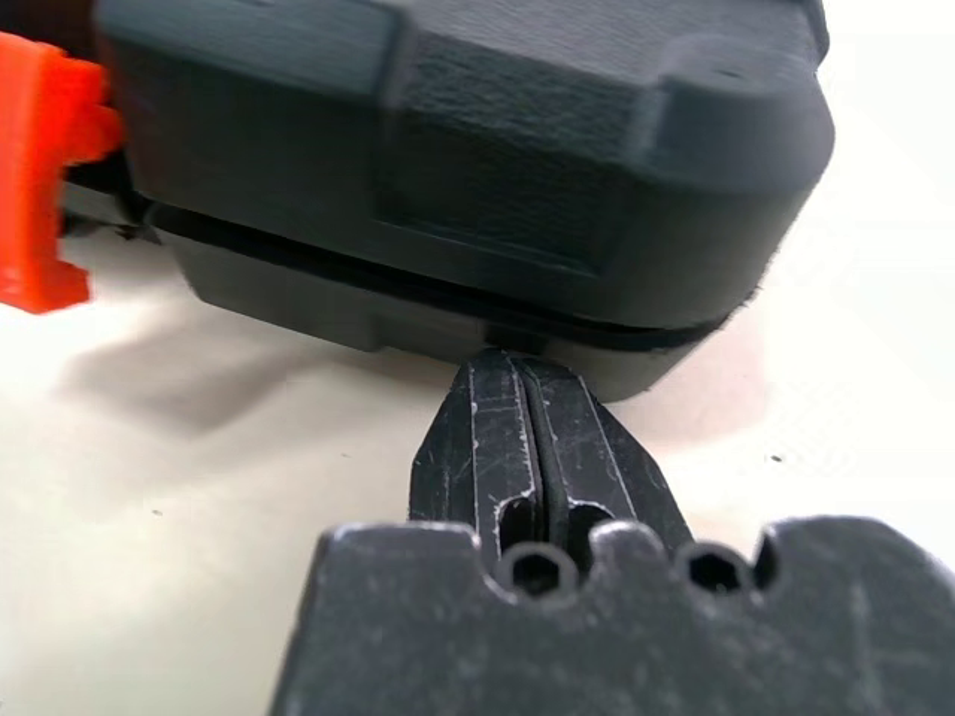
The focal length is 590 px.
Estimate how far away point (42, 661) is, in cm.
8.2
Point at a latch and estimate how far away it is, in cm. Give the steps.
Position in the image: (48, 172)
Opposite edges: (61, 49), (61, 309)
Apparent size = 309 - 49 = 260 px
Actual size ~ 3.2 cm
Distance = focal length * actual size / apparent size = 590 * 3.2 / 260 = 7.3 cm
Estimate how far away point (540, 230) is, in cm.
6.9
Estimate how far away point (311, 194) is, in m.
0.072
